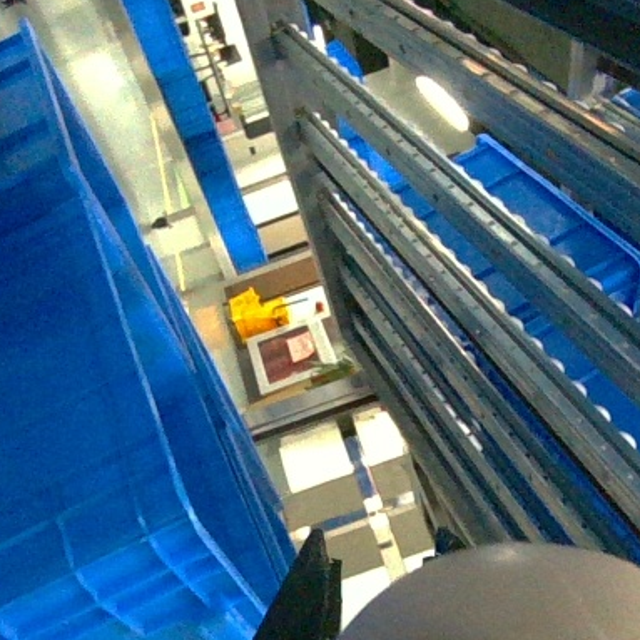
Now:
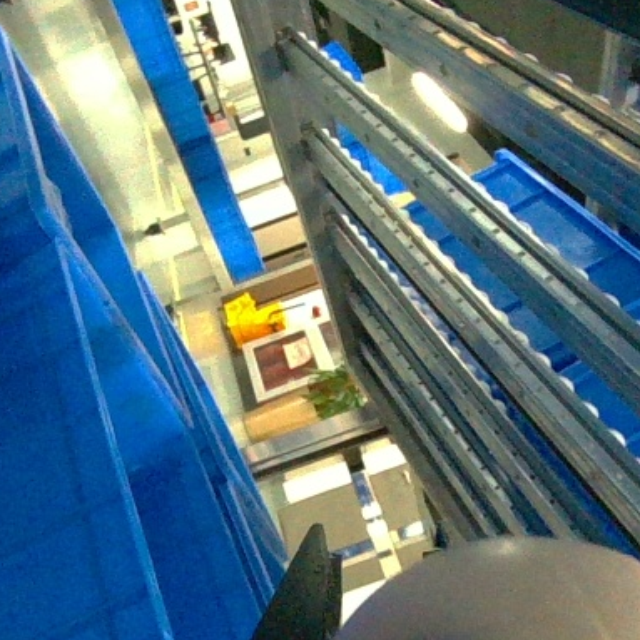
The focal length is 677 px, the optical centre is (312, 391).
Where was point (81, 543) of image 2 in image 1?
[104, 407]
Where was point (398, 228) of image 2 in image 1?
[382, 201]
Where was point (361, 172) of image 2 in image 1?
[348, 150]
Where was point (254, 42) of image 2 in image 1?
[252, 34]
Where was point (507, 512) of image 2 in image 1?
[479, 457]
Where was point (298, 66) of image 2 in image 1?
[291, 54]
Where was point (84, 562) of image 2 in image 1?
[107, 419]
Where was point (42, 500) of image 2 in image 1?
[74, 379]
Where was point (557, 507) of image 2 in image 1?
[517, 442]
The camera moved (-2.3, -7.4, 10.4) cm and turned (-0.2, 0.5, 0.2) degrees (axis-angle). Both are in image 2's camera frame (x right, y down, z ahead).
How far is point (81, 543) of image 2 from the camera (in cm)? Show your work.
Match in image 1: (104, 407)
Lens distortion: small
Without the rotation = (104, 407) rotated by (0.2, -0.5, -0.2) degrees = (98, 405)
Parallax in y = 405 - 543 = -138 px
Pixels from centre = 405 - 391 = 14 px
Depth = (focal length * move down - pixels from centre * move ahead) / parallax = (677 * (-7.4) - 14 * 10.4) / (-138) = (-5009.8 - 145.6) / (-138) = -5155.4 / (-138) = 37.4 cm
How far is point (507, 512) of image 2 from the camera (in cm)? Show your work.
Match in image 1: (479, 457)
Lens distortion: small
Without the rotation = (479, 457) rotated by (0.2, -0.5, -0.2) degrees = (473, 454)
Parallax in y = 454 - 512 = -58 px
Pixels from centre = 454 - 391 = 63 px
Depth = (focal length * move down - pixels from centre * move ahead) / parallax = (677 * (-7.4) - 63 * 10.4) / (-58) = (-5009.8 - 655.2) / (-58) = -5665 / (-58) = 97.7 cm
